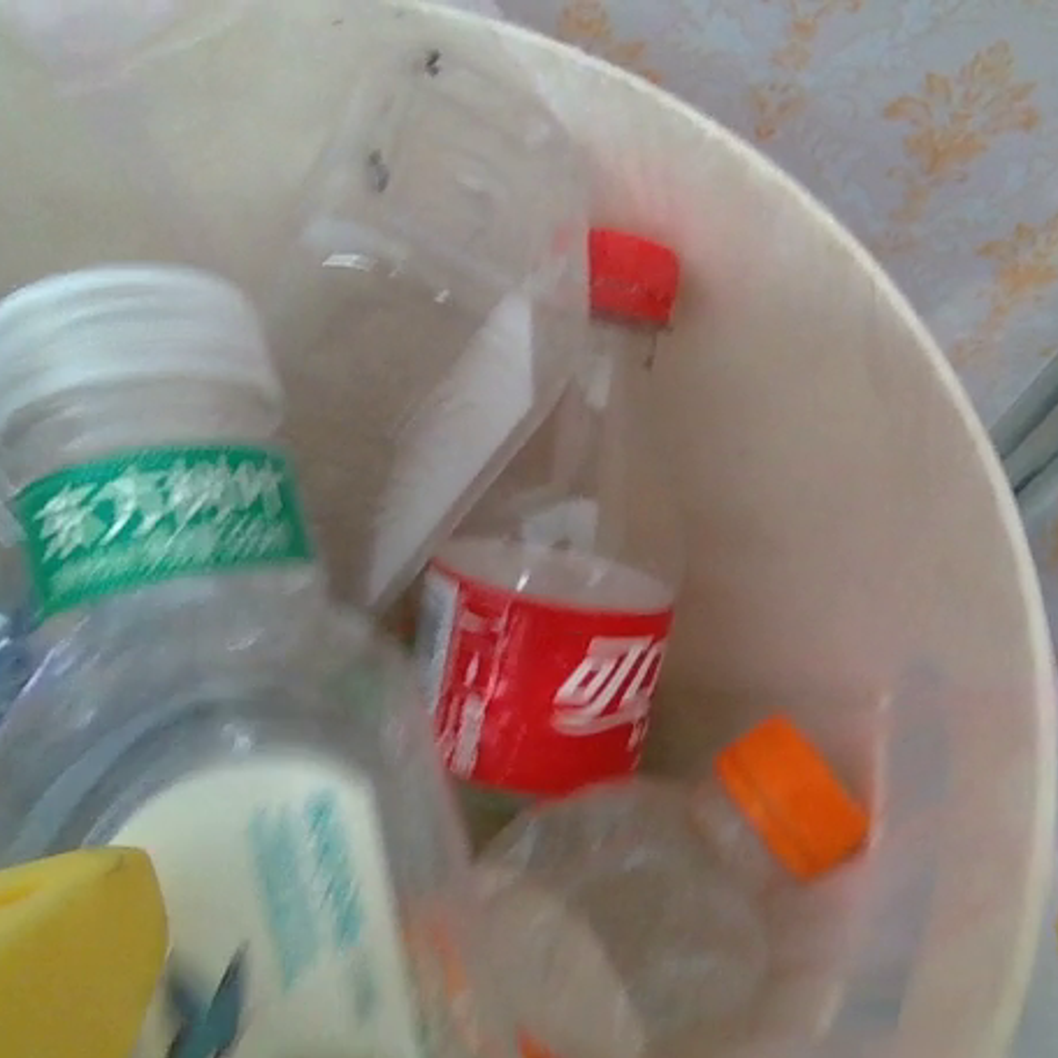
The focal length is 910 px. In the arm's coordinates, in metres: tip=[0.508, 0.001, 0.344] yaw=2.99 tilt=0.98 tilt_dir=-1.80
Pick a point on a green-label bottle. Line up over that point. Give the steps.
Green-label bottle: pixel (149, 499)
Where the gripper would land: (555, 965)
Error right in the image ≈ -0.062 m
Error up in the image ≈ 0.051 m
Image right, in the arm's axes = (cos(yaw), sin(yaw)) = (cos(2.99), sin(2.99)) = (-0.989, 0.151)
Image up, in the arm's axes = (-sin(yaw), cos(yaw)) = (-0.151, -0.989)
Move = error right × image right + error up × image up = -0.062 × (-0.989, 0.151) + 0.051 × (-0.151, -0.989) = (0.054, -0.060) m
Goal = tip + move = (0.508, 0.001) + (0.054, -0.060) = (0.562, -0.059) m
Length of the move = √(0.054² + (-0.060)²) = 0.081 m
Lined up to begin with (within 0.02 m)? 0.081 ≥ 0.02, so no
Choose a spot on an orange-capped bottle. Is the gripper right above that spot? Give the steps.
Orange-capped bottle: pixel (787, 794)
Where the gripper would land: (555, 965)
Error right in the image ≈ 0.042 m
Error up in the image ≈ 0.029 m
Image right, in the arm's axes = (cos(yaw), sin(yaw)) = (cos(2.99), sin(2.99)) = (-0.989, 0.151)
Image up, in the arm's axes = (-sin(yaw), cos(yaw)) = (-0.151, -0.989)
Move = error right × image right + error up × image up = 0.042 × (-0.989, 0.151) + 0.029 × (-0.151, -0.989) = (-0.046, -0.022) m
Goal = tip + move = (0.508, 0.001) + (-0.046, -0.022) = (0.462, -0.021) m
Length of the move = √((-0.046)² + (-0.022)²) = 0.051 m
Lined up (within 0.02 m)? 0.051 ≥ 0.02, so no
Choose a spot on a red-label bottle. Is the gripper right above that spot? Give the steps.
Red-label bottle: pixel (551, 674)
Where the gripper would land: (555, 965)
Error right in the image ≈ -0.002 m
Error up in the image ≈ 0.059 m
Image right, in the arm's axes = (cos(yaw), sin(yaw)) = (cos(2.99), sin(2.99)) = (-0.989, 0.151)
Image up, in the arm's axes = (-sin(yaw), cos(yaw)) = (-0.151, -0.989)
Move = error right × image right + error up × image up = -0.002 × (-0.989, 0.151) + 0.059 × (-0.151, -0.989) = (-0.007, -0.059) m
Goal = tip + move = (0.508, 0.001) + (-0.007, -0.059) = (0.501, -0.058) m
Length of the move = √((-0.007)² + (-0.059)²) = 0.059 m
Lined up (within 0.02 m)? 0.059 ≥ 0.02, so no
